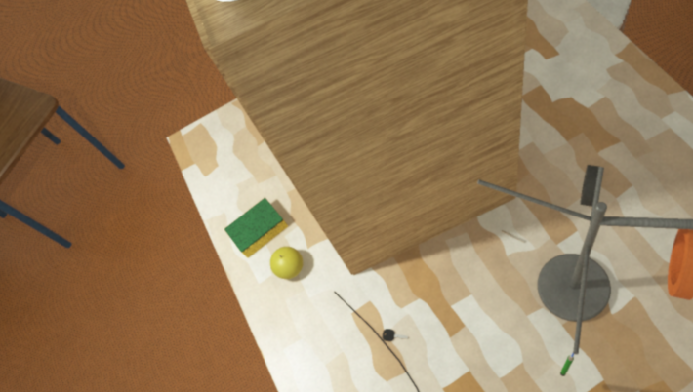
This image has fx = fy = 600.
[request] how far away is the sponge located at 256,227 from the camera in this shot
I need it in m. Tell me briefly.
[reply] The depth is 1.238 metres.
[request] So how far away from us is point 305,270 in this picture? I need it in m. Tell me briefly.
[reply] Roughly 1.214 metres from the viewpoint.
[request] Estimate depth: point 142,301. I need it in m. Tell me briefly.
[reply] I'd estimate 2.227 metres.
[request] In this picture, how far from the camera is point 586,314? I need it in m. Tell me briefly.
[reply] 1.038 metres from the camera.
